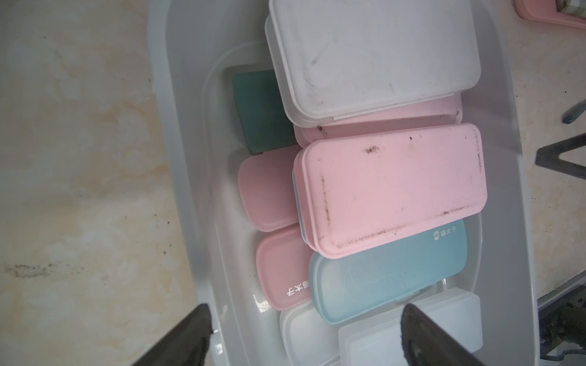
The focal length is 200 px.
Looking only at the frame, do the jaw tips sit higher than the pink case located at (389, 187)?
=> No.
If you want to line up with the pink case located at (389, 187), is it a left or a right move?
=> Right.
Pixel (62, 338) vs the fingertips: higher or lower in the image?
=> Lower.
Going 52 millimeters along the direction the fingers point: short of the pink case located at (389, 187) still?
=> Yes.
